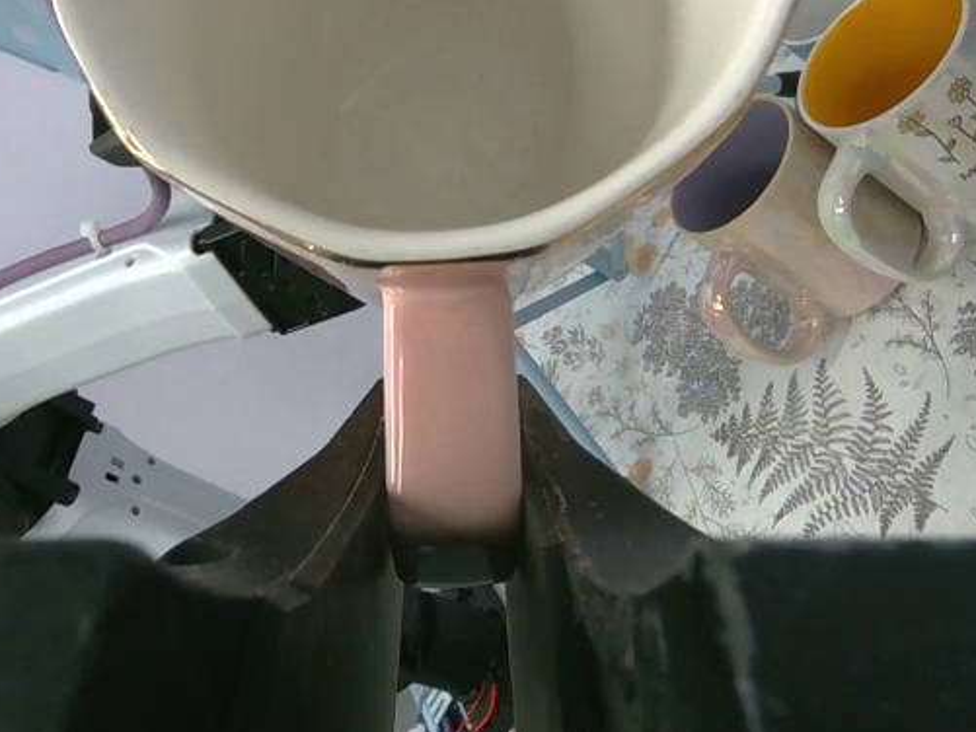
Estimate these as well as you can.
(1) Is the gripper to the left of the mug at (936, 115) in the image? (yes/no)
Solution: Yes
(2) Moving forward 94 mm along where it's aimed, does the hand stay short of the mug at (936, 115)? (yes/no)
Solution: Yes
